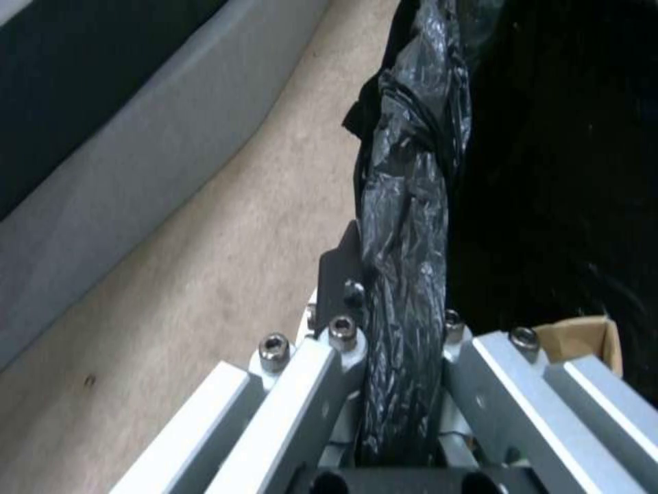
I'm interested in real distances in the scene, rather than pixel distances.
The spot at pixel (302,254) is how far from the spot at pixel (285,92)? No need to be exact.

347 millimetres

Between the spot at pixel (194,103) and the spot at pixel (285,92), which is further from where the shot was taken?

the spot at pixel (285,92)

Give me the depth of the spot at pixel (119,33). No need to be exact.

448 millimetres

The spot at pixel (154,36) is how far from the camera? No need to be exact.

490 millimetres

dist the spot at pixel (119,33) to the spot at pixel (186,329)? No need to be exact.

320 millimetres

